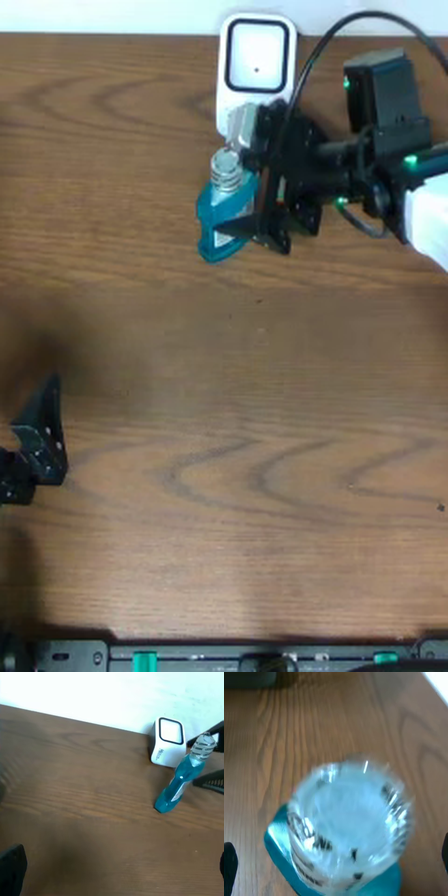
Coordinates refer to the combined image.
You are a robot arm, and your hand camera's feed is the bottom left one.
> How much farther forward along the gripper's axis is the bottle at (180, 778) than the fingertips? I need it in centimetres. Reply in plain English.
Looks like 26.1 centimeters.
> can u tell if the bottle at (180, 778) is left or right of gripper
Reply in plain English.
Easy: right.
